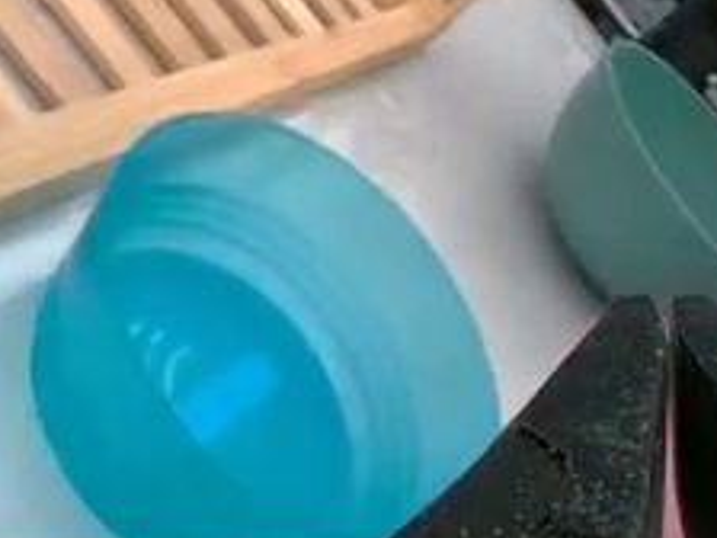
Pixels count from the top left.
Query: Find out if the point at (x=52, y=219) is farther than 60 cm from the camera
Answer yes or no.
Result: No
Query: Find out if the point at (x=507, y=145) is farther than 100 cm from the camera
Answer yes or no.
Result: No
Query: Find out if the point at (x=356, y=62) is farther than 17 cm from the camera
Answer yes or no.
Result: Yes
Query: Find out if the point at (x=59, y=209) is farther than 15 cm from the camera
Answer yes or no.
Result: Yes
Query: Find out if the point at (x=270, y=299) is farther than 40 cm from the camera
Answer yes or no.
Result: No
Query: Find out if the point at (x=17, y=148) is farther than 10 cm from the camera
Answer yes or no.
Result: Yes
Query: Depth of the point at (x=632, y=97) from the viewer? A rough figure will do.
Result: Around 52 cm
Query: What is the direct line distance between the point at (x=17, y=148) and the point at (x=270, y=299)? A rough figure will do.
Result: Around 9 cm
